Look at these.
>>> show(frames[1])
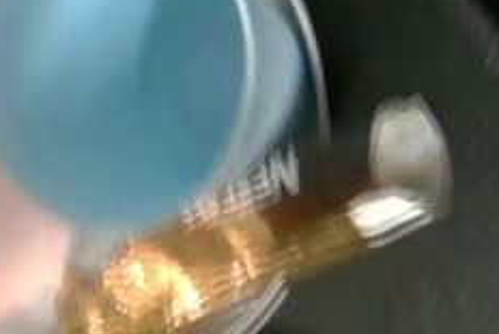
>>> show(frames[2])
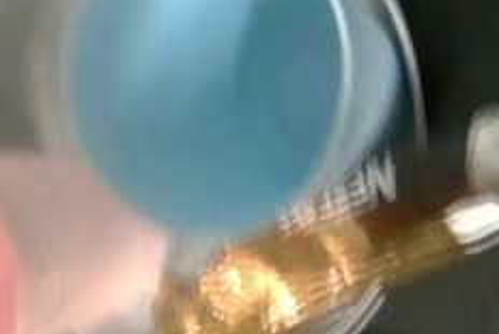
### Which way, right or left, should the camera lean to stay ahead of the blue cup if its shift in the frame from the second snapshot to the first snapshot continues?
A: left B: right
A

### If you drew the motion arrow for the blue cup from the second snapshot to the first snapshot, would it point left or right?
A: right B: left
B

